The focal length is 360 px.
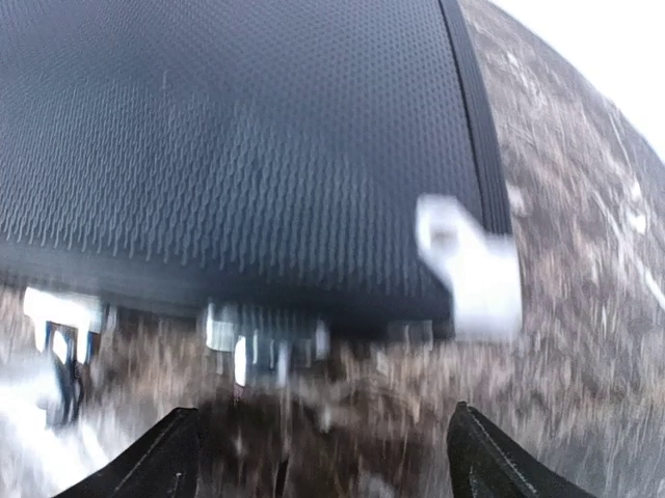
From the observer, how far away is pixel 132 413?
95 millimetres

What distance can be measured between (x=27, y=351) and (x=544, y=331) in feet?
0.652

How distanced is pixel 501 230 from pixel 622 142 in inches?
8.93

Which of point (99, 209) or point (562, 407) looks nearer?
point (99, 209)

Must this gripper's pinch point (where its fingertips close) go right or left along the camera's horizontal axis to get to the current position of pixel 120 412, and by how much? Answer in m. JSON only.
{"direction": "left", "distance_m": 0.066}

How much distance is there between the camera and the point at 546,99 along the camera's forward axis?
17.5 cm

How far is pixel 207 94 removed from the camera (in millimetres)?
62

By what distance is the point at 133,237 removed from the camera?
0.051 metres

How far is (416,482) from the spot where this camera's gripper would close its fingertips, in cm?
4.2

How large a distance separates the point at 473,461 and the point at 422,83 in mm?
94

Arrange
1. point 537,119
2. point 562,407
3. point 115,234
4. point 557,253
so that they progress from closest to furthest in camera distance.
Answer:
point 115,234 → point 562,407 → point 557,253 → point 537,119

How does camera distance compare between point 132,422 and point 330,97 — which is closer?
point 330,97

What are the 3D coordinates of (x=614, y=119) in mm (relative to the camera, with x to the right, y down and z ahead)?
(214, -95, 189)

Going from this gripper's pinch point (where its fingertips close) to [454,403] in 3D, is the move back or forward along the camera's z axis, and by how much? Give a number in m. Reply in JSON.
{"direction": "forward", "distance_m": 0.018}

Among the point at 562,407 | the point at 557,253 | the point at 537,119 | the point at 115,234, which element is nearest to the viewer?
the point at 115,234

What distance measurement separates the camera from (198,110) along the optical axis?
0.060 metres

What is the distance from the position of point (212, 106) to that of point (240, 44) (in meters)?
0.020

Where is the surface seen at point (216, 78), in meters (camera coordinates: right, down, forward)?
(-0.021, -0.034, 0.064)

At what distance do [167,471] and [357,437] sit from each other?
60 mm

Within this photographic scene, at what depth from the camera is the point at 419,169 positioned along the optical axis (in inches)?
2.50

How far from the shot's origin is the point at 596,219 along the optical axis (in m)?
0.151

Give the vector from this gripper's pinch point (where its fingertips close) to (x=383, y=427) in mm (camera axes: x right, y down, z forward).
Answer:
(20, 6, 12)

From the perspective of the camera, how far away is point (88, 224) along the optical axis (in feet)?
0.164

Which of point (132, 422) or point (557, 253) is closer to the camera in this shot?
point (132, 422)

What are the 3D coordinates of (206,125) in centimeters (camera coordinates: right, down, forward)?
(-2.1, -2.3, 5.9)

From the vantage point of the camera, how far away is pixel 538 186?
0.149 meters

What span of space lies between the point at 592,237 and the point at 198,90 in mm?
185
